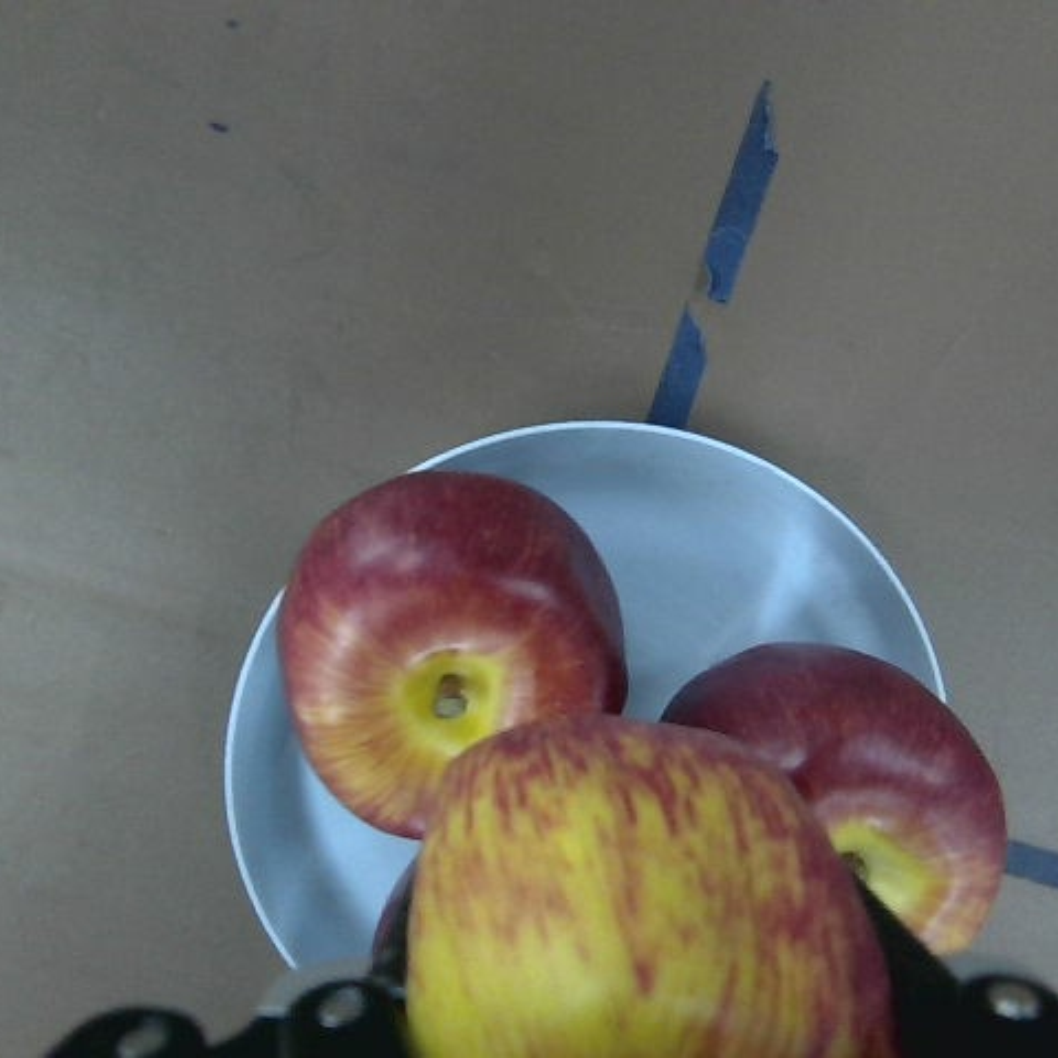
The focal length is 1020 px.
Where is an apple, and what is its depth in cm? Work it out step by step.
Position in the image: (448, 607)
Edges: (293, 724), (587, 540)
Apparent size = √((587 − 293)² + (724 − 540)²) = 347 px
True size ≈ 7.1 cm
Depth = focal length × true size / apparent size = 1020 × 7.1 / 347 = 20.9 cm
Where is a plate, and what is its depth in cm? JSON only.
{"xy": [728, 556], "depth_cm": 26.6}
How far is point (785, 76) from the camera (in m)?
0.250
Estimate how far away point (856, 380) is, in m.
0.264
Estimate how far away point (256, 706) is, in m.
0.259
